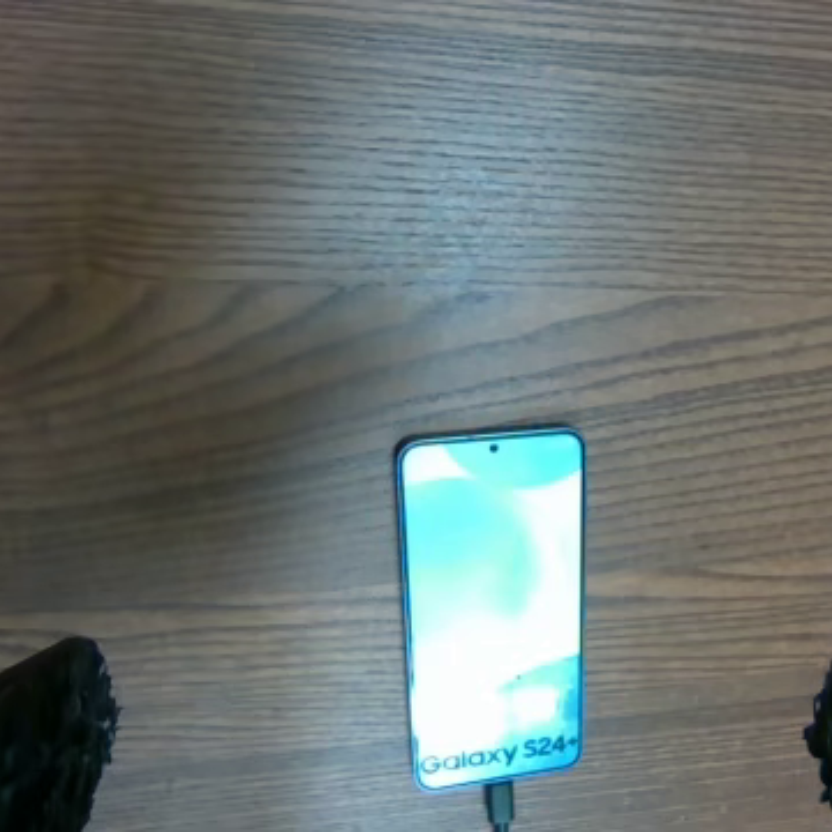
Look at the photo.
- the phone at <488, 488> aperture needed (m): 0.07
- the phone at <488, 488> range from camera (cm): 29
